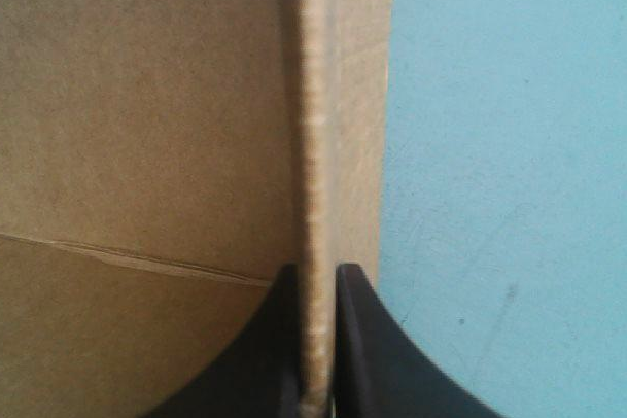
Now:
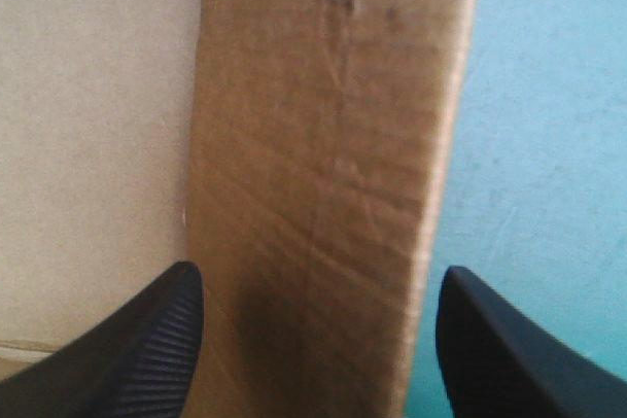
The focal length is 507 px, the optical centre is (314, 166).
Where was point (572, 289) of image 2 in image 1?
[451, 273]
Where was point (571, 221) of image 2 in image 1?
[452, 233]
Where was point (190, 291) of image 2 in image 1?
on the gripper
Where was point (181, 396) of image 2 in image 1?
on the gripper
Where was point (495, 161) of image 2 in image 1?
[413, 193]
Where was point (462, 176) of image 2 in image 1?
[395, 198]
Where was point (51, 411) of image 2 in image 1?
on the gripper
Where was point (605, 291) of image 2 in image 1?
[470, 277]
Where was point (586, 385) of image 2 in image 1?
on the gripper
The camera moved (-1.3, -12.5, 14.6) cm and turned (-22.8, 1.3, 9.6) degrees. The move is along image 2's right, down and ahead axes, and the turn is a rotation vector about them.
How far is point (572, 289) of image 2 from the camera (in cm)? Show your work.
Match in image 1: (451, 273)
Lens distortion: small
Corrected for the turn = (451, 273) rotated by (22.8, -1.3, -9.6) degrees = (438, 46)
Shift in y = 46 - 289 = -243 px
Pixels from centre = 46 - 166 = -120 px
Depth = (focal length * move down - pixels from centre * move ahead) / shift = (507 * (-12.5) - (-120) * 14.6) / (-243) = (-6337.5 - (-1752)) / (-243) = -4585.5 / (-243) = 18.9 cm
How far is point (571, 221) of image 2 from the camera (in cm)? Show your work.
Match in image 1: (452, 233)
Lens distortion: small
Corrected for the turn = (452, 233) rotated by (22.8, -1.3, -9.6) degrees = (437, 4)
Shift in y = 4 - 221 = -217 px
Pixels from centre = 4 - 166 = -162 px
Depth = (focal length * move down - pixels from centre * move ahead) / shift = (507 * (-12.5) - (-162) * 14.6) / (-217) = (-6337.5 - (-2365.2)) / (-217) = -3972.3 / (-217) = 18.3 cm
